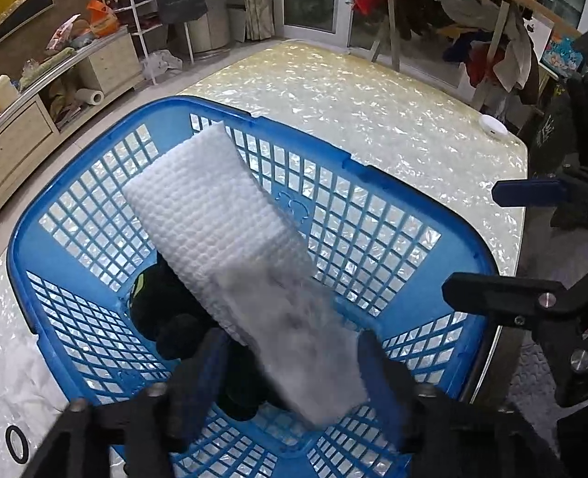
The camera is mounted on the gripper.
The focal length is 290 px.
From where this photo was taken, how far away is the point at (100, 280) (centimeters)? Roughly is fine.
About 21 cm.
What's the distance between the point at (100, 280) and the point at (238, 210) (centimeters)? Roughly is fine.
About 15 cm.
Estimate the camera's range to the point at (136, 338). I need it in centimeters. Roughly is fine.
About 20 cm.
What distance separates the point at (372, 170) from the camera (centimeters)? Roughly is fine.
About 15 cm.
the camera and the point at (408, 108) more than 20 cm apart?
Yes.
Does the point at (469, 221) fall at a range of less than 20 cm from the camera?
No.
